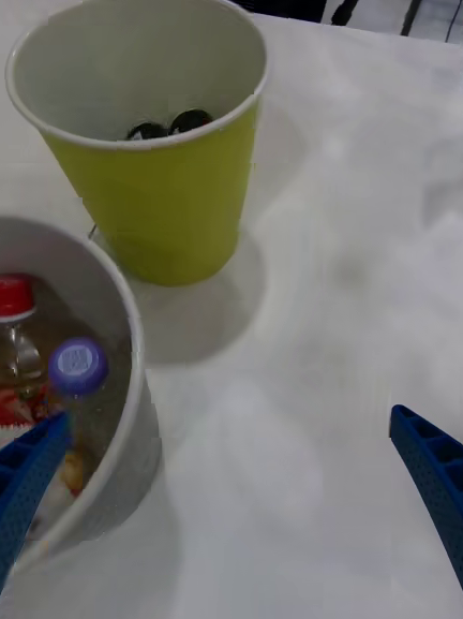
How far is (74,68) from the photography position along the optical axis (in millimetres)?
385

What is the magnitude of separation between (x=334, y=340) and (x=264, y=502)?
7.09 inches

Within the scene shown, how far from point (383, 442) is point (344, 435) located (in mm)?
37

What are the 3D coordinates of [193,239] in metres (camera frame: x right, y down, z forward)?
(-0.037, -0.068, 0.412)

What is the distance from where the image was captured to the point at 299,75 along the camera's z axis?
672 mm

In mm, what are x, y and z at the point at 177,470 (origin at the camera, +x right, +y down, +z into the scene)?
(-51, 152, 400)

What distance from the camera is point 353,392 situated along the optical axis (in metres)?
0.432

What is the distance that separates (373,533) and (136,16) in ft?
1.700

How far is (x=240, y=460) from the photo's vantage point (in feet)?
1.321

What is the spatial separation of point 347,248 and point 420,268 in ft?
0.292

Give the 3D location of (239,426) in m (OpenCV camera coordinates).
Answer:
(0.008, 0.115, 0.418)

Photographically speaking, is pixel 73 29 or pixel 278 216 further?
pixel 278 216

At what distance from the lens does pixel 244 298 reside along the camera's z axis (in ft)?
1.589

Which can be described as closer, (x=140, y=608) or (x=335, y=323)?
(x=140, y=608)

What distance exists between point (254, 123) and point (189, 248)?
139 mm

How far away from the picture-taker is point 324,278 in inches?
19.49

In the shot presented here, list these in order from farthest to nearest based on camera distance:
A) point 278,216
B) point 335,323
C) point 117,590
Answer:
1. point 278,216
2. point 335,323
3. point 117,590

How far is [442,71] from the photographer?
672mm

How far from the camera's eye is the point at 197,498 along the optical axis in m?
0.389

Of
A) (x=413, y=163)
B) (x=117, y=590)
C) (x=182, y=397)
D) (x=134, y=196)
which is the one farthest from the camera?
(x=413, y=163)

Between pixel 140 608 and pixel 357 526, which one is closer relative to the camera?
pixel 140 608

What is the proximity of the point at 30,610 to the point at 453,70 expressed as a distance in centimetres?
89.3

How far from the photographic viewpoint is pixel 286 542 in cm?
37.0
